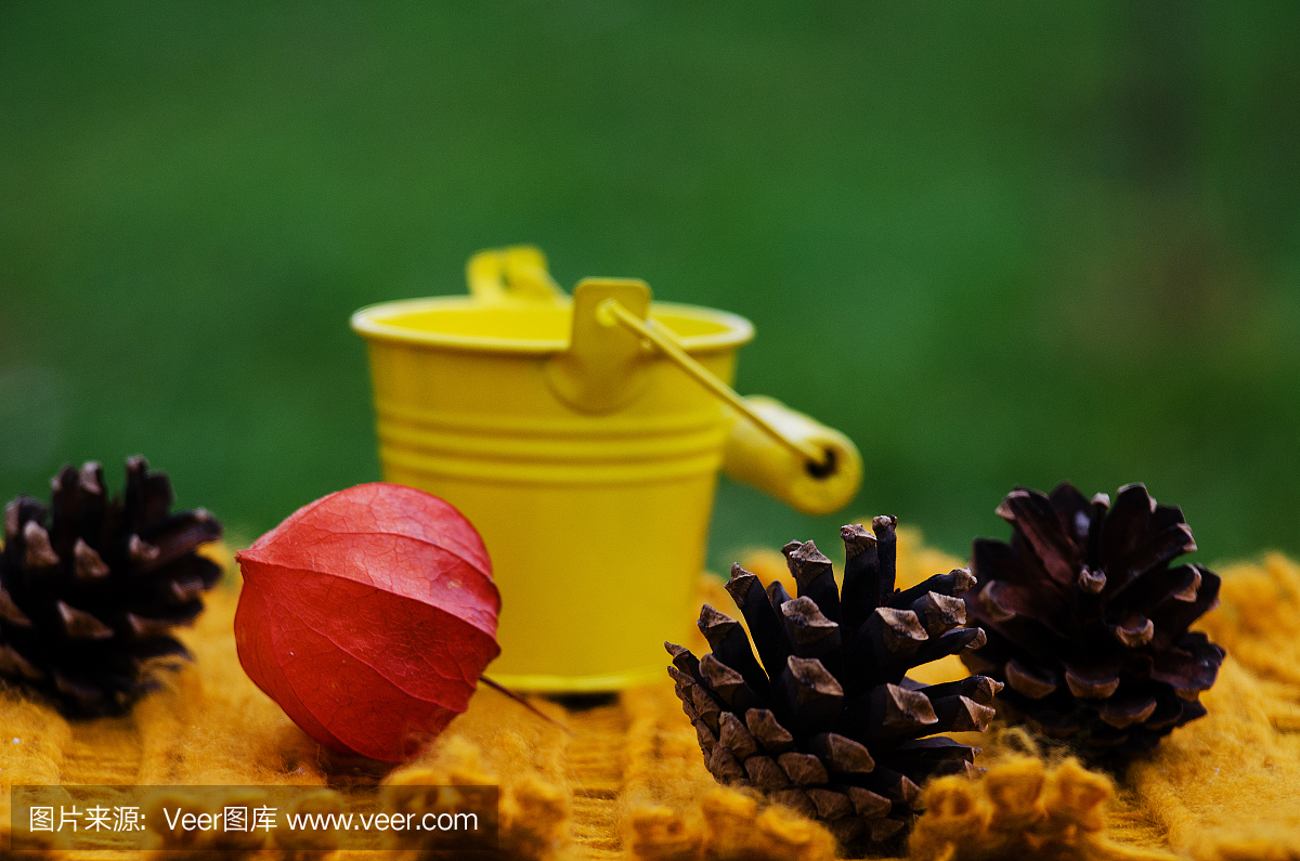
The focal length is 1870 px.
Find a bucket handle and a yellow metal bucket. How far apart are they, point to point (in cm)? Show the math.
Bucket handle: at (710, 381), depth ~ 32.1 cm
Yellow metal bucket: at (583, 454), depth ~ 33.1 cm
Gap in the image plane ~ 2.6 cm
Depth gap = 33.1 - 32.1 = 1.0 cm
Straight-line distance = sqrt(gap in the image plane**2 + depth gap**2) = sqrt(2.6**2 + 1.0**2) = 2.8 cm
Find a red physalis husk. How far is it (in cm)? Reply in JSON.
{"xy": [369, 618], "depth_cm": 28.2}
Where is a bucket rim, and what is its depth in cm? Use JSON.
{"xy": [492, 343], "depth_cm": 32.4}
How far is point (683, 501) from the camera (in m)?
0.34
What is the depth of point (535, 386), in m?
0.33
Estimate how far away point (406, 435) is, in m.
0.34
